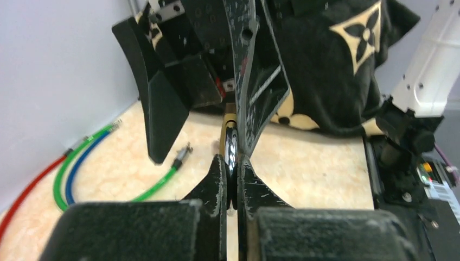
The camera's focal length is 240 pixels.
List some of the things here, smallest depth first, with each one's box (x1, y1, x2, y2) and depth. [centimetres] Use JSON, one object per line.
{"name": "blue cable", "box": [65, 130, 112, 206], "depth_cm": 46.7}
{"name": "green cable", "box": [132, 167, 177, 202], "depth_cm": 47.3}
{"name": "green cable", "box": [53, 122, 118, 211], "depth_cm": 48.0}

